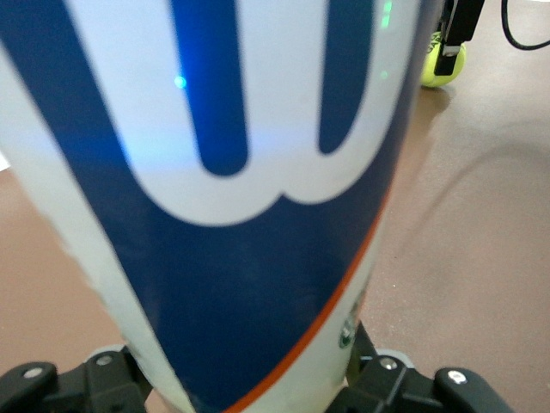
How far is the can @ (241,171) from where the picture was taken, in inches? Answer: Its depth is about 2.5 inches.
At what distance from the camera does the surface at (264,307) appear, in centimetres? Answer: Looks like 7.6 centimetres.
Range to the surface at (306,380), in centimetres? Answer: 9.9 centimetres.
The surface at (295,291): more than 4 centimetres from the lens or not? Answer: Yes.
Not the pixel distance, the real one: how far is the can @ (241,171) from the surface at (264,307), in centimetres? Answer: Straight line: 3.2 centimetres.
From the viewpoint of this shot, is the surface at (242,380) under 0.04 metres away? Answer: No.
